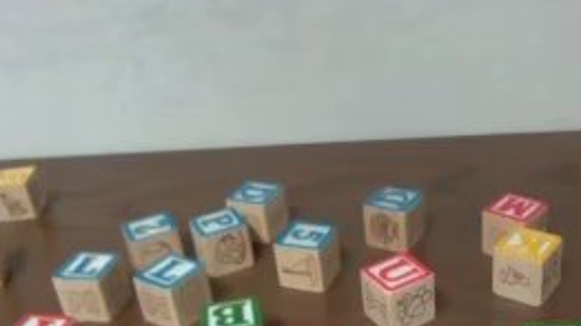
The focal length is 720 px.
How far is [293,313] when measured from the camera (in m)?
0.411

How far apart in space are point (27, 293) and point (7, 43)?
0.260 meters

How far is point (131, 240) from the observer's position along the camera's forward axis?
454 mm

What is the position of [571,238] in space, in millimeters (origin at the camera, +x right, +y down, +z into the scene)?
(181, 48, 446)

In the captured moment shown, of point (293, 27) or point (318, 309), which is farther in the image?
point (293, 27)

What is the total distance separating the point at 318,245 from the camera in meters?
0.419

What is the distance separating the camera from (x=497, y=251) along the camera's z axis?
39.1 cm

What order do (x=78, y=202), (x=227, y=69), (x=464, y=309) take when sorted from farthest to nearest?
(x=227, y=69) > (x=78, y=202) > (x=464, y=309)

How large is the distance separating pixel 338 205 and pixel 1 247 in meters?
0.241

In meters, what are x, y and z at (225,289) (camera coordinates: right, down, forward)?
(-0.039, 0.078, 0.445)

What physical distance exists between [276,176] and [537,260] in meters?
0.260

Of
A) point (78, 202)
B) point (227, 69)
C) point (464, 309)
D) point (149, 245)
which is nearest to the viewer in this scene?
point (464, 309)

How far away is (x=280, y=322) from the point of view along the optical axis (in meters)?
0.406

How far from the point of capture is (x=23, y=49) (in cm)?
64.5

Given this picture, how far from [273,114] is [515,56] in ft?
0.683

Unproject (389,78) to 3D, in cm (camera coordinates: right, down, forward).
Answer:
(8.3, -6.9, 60.5)

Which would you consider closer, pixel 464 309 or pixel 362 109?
pixel 464 309

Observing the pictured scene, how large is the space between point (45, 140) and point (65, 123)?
0.028 meters

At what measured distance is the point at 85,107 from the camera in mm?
658

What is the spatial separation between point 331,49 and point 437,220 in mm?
187

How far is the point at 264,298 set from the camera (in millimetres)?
429

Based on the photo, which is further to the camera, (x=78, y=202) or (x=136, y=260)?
(x=78, y=202)

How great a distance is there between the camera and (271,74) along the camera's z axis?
2.033ft
